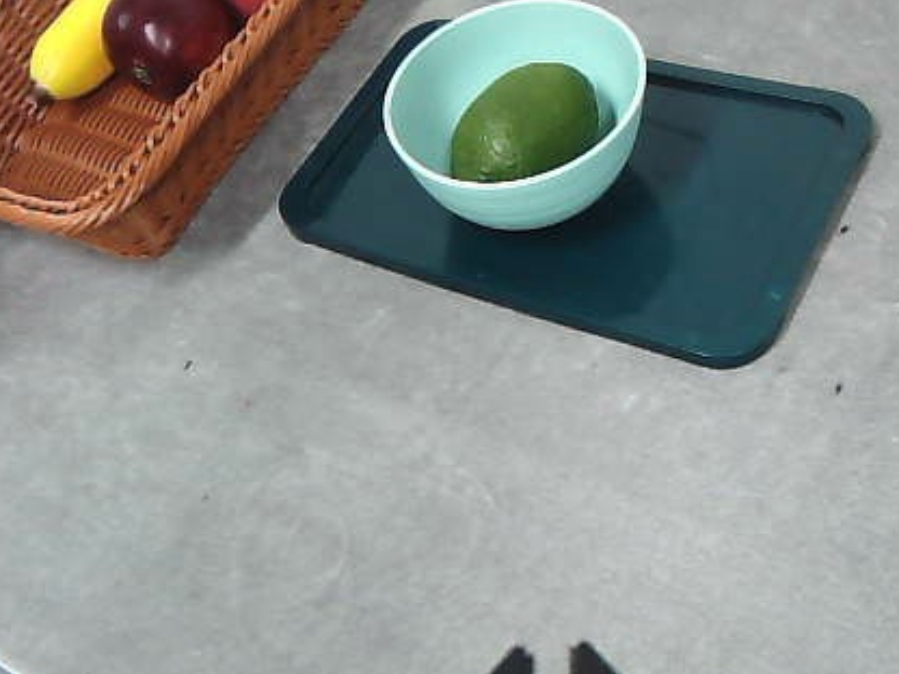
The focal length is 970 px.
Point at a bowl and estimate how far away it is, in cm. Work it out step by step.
Position in the image: (420, 143)
Opposite edges: (383, 114), (640, 114)
Size in the image = 640 - 383 = 257 px
Actual size: about 11.4 cm
Depth = focal length * actual size / size in the image = 970 * 11.4 / 257 = 43.0 cm
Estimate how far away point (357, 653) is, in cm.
37.9
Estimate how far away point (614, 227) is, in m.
0.462
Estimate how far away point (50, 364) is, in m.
0.484
